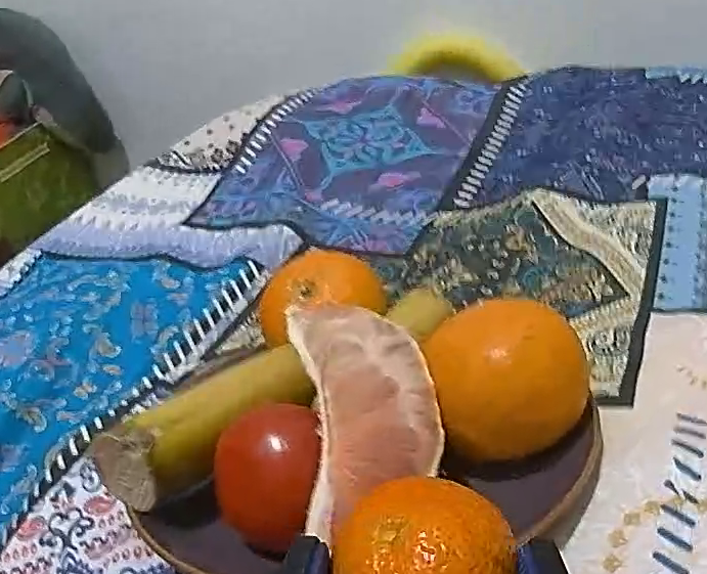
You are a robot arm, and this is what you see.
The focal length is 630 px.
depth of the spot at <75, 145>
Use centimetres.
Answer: I'd estimate 152.2 cm.
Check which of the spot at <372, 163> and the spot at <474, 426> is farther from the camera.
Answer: The spot at <372, 163> is further away.
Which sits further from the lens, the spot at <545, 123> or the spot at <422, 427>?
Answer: The spot at <545, 123>, by depth.
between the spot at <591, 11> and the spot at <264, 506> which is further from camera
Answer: The farther one is the spot at <591, 11>.
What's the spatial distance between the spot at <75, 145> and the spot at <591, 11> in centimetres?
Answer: I'd say 125.3 cm.
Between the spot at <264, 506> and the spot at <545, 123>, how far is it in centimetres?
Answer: Estimated: 41.8 cm.
